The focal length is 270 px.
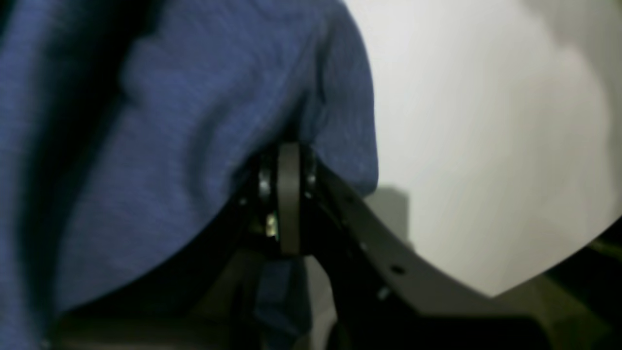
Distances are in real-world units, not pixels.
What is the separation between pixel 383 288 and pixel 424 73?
0.332ft

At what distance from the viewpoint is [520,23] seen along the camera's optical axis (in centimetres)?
11.5

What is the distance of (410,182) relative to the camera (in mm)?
127

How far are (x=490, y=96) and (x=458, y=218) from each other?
0.191ft

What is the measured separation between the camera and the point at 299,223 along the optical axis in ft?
0.306

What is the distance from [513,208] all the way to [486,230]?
0.017 metres

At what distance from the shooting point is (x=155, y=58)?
0.114 m

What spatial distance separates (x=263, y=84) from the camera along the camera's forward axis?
0.113 metres

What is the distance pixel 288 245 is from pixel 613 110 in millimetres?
163

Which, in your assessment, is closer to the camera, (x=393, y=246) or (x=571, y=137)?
(x=393, y=246)

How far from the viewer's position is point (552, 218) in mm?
130

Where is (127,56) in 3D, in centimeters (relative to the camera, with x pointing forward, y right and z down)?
(11.4, -8.0, -5.1)

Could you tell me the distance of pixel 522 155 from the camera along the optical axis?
0.125 meters

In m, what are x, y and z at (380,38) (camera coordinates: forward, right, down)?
(0.116, 0.030, -0.060)

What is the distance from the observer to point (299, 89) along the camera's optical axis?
4.35 inches

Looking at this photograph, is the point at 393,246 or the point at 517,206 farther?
the point at 517,206

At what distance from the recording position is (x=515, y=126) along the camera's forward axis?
12.3cm

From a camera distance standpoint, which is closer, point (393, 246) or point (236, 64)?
point (393, 246)

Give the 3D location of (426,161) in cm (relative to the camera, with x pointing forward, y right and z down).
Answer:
(12.5, 5.4, -0.6)

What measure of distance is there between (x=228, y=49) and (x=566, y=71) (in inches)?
5.97

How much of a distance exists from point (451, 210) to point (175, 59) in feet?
0.471
